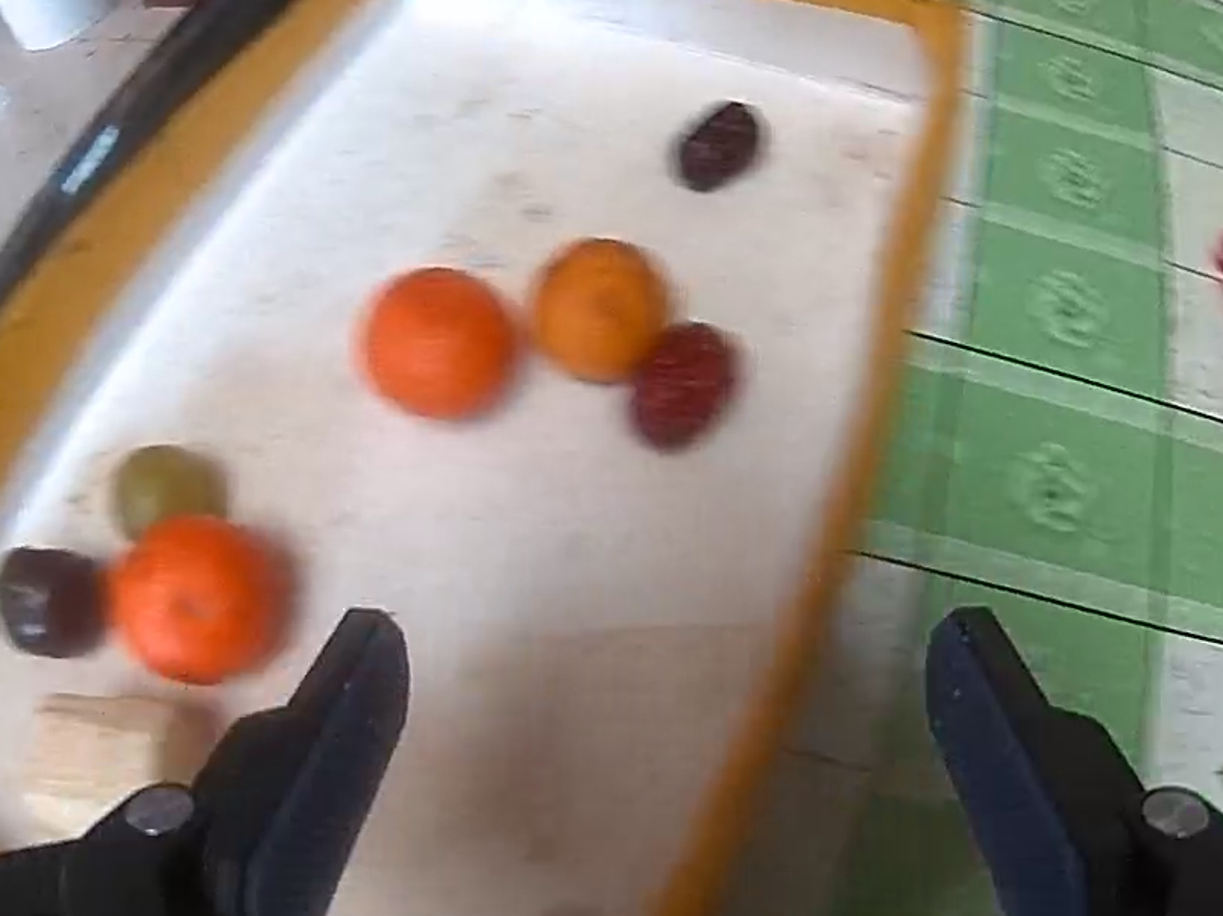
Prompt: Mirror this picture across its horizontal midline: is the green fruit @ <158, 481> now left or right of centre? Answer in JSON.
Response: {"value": "left"}

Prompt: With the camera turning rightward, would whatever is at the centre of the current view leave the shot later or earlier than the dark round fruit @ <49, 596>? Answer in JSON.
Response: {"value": "later"}

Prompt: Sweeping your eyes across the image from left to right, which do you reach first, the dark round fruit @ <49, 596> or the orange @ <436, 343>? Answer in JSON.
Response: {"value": "the dark round fruit"}

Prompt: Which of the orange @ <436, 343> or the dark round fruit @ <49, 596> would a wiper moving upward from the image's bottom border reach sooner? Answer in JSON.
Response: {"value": "the dark round fruit"}

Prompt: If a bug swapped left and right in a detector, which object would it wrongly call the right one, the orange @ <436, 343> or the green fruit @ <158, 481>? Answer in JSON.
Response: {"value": "the green fruit"}

